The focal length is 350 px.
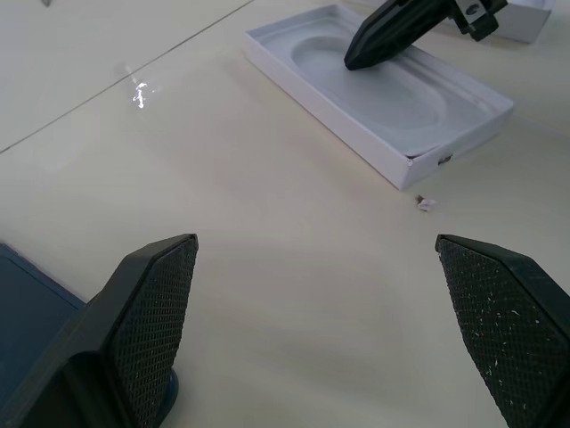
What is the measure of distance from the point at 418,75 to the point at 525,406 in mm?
259

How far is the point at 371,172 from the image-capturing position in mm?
223

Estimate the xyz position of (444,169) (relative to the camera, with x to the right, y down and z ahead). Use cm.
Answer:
(10.3, -2.9, 22.6)

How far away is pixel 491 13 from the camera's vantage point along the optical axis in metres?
0.226

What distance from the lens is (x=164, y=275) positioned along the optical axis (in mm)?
76

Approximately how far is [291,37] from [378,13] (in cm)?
7.9

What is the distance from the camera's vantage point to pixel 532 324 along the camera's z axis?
0.209 feet

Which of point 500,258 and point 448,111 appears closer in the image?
point 500,258

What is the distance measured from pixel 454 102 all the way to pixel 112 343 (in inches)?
10.43

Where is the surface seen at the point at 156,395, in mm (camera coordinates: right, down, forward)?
(-26, 36, 70)

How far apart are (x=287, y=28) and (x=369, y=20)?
0.260ft

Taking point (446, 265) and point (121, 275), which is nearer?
point (121, 275)

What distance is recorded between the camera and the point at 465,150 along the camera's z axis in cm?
23.0

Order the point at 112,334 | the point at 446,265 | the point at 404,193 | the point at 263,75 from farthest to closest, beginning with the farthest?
1. the point at 263,75
2. the point at 404,193
3. the point at 446,265
4. the point at 112,334

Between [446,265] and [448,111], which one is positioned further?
[448,111]

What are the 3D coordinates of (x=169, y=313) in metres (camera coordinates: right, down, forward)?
(-0.026, 0.022, 0.078)

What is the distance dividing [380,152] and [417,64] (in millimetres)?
115

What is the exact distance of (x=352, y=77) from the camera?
278 millimetres

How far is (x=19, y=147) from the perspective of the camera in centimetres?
25.9

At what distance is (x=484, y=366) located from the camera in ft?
0.255

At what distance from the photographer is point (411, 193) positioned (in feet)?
0.702

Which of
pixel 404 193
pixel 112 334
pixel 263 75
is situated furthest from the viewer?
pixel 263 75

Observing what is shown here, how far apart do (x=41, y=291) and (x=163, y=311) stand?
14.6 centimetres
